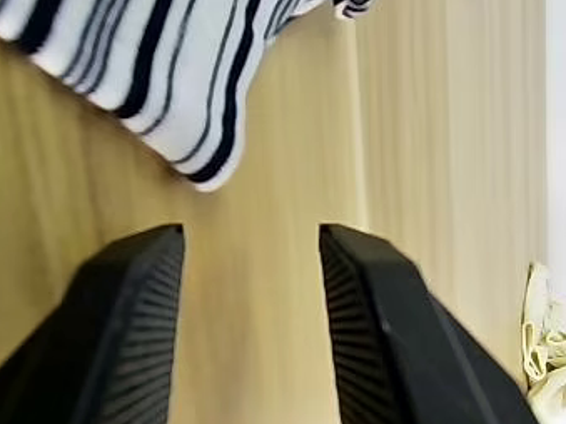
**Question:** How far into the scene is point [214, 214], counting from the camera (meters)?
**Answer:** 0.128 m.

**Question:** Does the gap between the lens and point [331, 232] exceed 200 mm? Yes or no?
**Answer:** No.

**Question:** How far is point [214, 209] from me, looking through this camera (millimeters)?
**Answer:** The camera is 128 mm from point [214, 209].

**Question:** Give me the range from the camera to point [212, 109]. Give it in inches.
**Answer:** Roughly 4.4 in.

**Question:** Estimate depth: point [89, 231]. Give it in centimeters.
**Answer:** Roughly 9.6 cm.

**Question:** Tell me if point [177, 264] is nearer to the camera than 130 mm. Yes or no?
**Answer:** Yes.

